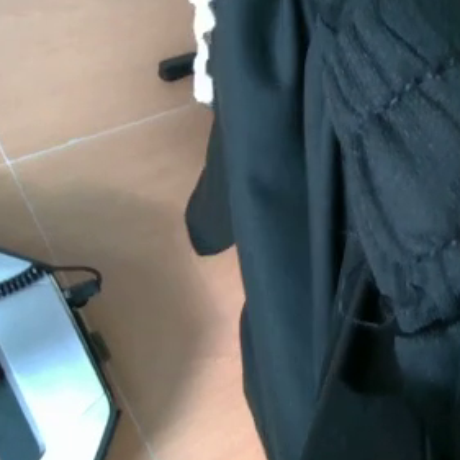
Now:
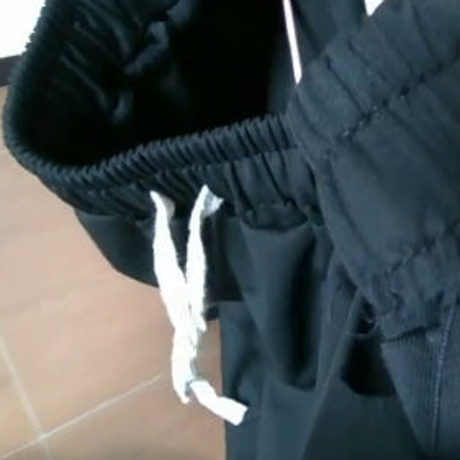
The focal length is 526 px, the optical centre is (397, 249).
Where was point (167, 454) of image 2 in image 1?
[140, 201]
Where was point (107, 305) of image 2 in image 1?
[75, 34]
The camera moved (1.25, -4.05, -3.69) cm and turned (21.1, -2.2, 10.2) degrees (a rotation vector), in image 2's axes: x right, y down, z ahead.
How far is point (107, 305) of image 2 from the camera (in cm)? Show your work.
In image 1: (75, 34)
Lens distortion: too large to triangulate
Estimated depth ≈ 125.8 cm
